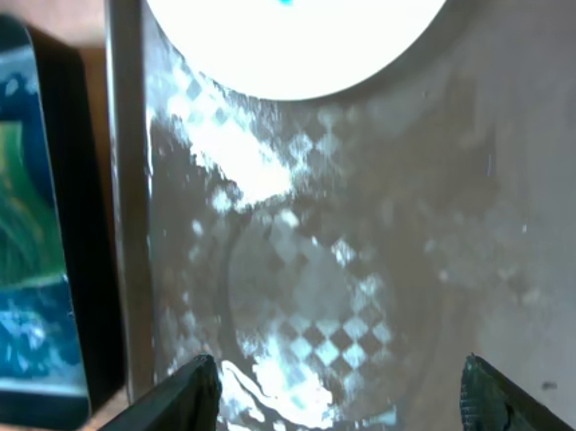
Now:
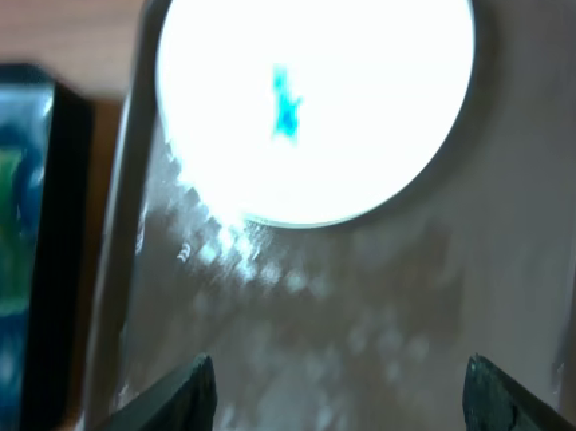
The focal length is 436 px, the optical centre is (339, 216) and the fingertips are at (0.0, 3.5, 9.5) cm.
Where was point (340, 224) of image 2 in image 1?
[351, 89]
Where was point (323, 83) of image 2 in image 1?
out of view
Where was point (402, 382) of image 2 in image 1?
[439, 253]
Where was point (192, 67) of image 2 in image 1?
out of view
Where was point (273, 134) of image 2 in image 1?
out of view
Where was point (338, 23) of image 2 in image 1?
out of view
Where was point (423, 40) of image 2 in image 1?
out of view
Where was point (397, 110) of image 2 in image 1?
out of view
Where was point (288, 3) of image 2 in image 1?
out of view
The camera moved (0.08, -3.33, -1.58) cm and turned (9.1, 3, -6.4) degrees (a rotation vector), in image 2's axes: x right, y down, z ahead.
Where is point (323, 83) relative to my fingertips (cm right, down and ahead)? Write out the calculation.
Match in image 1: out of view, so can't triangulate
Depth by eye ≈ 26.2 cm
Right of the camera = (x - centre x) · depth / focal length = (323 - 339) · 26.2 / 436 = -1.0 cm
Down from the camera = (y - centre y) · depth / focal length = (83 - 216) · 26.2 / 436 = -8.0 cm
Offset = (right, down, depth) - fingertips = (-1.0, -8.0, 26.2) - (0.0, 3.5, 9.5) = (-1.0, -11.5, 16.7) cm
Would closing now pinch that exact spot? no
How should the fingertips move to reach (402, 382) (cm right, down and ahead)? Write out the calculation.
Match in image 1: (439, 253)
Lens distortion: small
Without the rotation = (439, 253) rotated by (-9.1, -3, 6.4) degrees = (409, 333)
Disparity in y = 333 - 382 = -49 px
Pixels from centre = 333 - 216 = 117 px
Depth = (focal length · move down - pixels from centre · move ahead) / disparity = (436 · (-3.33) - 117 · (-1.58)) / (-49) = (-1451.88 - (-184.86)) / (-49) = -1267.02 / (-49) = 25.9 cm
Right of the camera = (x - centre x) · depth / focal length = (402 - 339) · 25.9 / 436 = 3.7 cm
Down from the camera = (y - centre y) · depth / focal length = (382 - 216) · 25.9 / 436 = 9.9 cm
Offset = (right, down, depth) - fingertips = (3.7, 9.9, 25.9) - (0.0, 3.5, 9.5) = (3.7, 6.4, 16.4) cm
Would closing now pinch that exact spot? no
